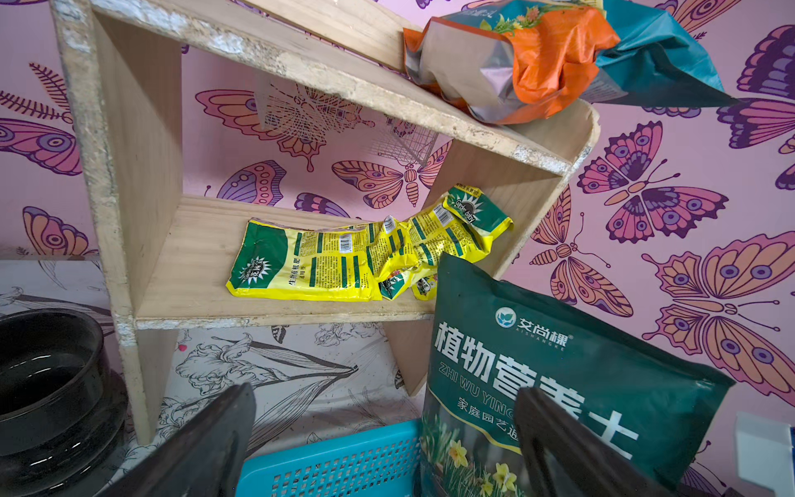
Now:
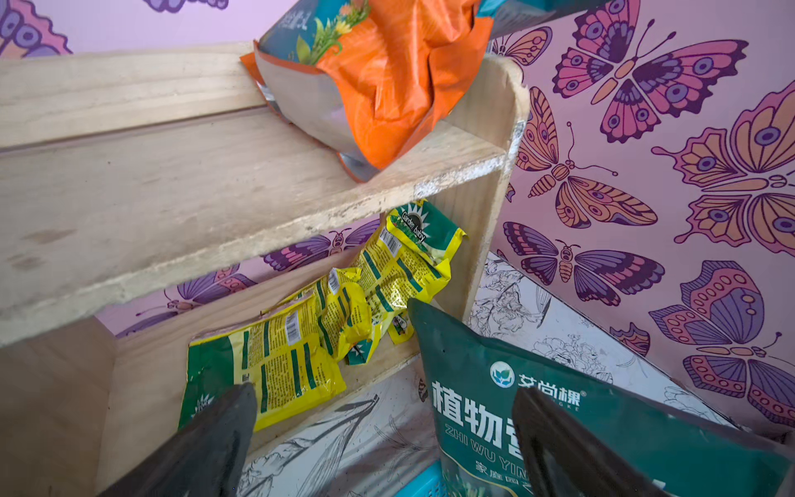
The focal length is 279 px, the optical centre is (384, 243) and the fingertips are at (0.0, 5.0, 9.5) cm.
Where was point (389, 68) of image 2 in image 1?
[538, 59]
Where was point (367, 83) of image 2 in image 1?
[522, 61]
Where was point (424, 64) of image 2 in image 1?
[561, 66]
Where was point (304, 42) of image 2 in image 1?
[487, 23]
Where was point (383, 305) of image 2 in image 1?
[426, 255]
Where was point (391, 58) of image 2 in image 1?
[542, 54]
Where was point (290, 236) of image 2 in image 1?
[443, 125]
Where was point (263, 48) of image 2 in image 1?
[447, 20]
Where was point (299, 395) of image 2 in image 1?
[344, 286]
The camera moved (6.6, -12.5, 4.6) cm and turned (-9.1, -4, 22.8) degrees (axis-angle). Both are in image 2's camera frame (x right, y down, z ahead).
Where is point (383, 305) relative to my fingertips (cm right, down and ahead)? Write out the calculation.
Same point in image 1: (426, 255)
Lens distortion: small
Without the rotation = (426, 255) rotated by (9.1, 4, -22.8) degrees = (439, 190)
Parallax in y = 190 - 305 = -115 px
Pixels from centre = 190 - 243 = -53 px
Depth = (focal length * move down - pixels from centre * move ahead) / parallax = (279 * (-12.5) - (-53) * 4.6) / (-115) = (-3487.5 - (-243.8)) / (-115) = -3243.7 / (-115) = 28.2 cm
Right of the camera ≈ -0.2 cm
Down from the camera ≈ 5.9 cm
From the fingertips = (right, down, depth) - fingertips = (-0.2, 5.9, 28.2) - (0.0, 5.0, 9.5) = (-0.2, 0.9, 18.7) cm
Between the fingers? no
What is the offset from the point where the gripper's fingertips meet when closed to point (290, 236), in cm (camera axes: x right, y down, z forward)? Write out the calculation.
Same point in image 1: (443, 125)
Lens distortion: small
Without the rotation = (443, 125) rotated by (9.1, 4, -22.8) degrees = (404, 48)
Parallax in y = 48 - 236 = -188 px
Pixels from centre = 48 - 243 = -195 px
Depth = (focal length * move down - pixels from centre * move ahead) / parallax = (279 * (-12.5) - (-195) * 4.6) / (-188) = (-3487.5 - (-897)) / (-188) = -2590.5 / (-188) = 13.8 cm
Right of the camera = (x - centre x) * depth / focal length = (290 - 384) * 13.8 / 279 = -4.6 cm
Down from the camera = (y - centre y) * depth / focal length = (236 - 243) * 13.8 / 279 = -0.3 cm
From the fingertips = (right, down, depth) - fingertips = (-4.6, -0.3, 13.8) - (0.0, 5.0, 9.5) = (-4.6, -5.3, 4.3) cm
Between the fingers? no
